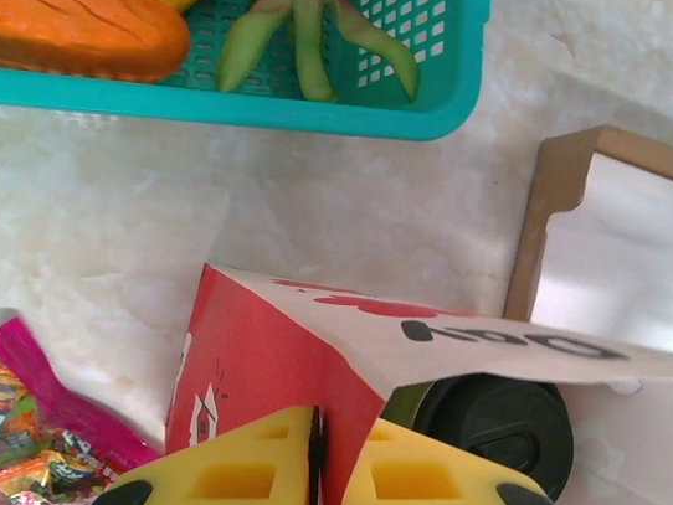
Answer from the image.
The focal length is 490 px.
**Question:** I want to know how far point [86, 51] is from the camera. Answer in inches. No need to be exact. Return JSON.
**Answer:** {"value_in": 8}

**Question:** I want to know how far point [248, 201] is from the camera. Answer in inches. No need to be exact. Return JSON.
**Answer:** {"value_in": 12}

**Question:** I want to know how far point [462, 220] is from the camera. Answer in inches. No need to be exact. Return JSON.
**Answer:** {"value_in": 14}

